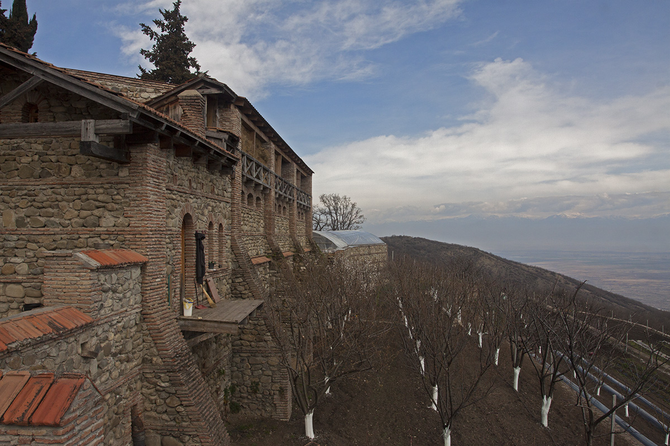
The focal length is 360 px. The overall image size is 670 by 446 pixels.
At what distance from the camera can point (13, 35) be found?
648 inches

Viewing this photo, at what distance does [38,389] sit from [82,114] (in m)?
5.55

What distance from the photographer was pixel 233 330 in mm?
8039

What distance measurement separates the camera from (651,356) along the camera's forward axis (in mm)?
10555

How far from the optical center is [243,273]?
12.1 meters

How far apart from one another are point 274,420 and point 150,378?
613 cm

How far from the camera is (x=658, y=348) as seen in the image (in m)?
10.5

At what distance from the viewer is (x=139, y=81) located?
44.4 feet

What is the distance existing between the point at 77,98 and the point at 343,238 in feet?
111

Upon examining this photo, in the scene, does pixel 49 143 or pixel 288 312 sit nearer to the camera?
pixel 49 143

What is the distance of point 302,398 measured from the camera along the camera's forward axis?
1204 centimetres

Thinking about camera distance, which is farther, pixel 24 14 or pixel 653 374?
pixel 24 14

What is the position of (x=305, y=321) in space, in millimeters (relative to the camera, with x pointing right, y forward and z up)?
(-907, 10992, -3008)

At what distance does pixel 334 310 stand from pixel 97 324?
7.43 meters

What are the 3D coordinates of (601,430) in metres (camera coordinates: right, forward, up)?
(10.07, 13.67, -7.83)

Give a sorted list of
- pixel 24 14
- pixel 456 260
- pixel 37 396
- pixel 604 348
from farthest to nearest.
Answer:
pixel 456 260, pixel 604 348, pixel 24 14, pixel 37 396

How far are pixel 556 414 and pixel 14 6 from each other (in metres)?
31.5

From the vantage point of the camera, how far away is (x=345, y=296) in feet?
49.4

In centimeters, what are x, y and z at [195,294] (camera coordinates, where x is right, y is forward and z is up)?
(-357, 925, -182)

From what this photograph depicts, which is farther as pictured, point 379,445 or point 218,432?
point 379,445

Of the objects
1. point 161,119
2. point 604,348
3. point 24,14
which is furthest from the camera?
point 604,348

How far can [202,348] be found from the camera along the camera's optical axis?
979 cm

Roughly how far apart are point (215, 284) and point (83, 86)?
6.06 metres
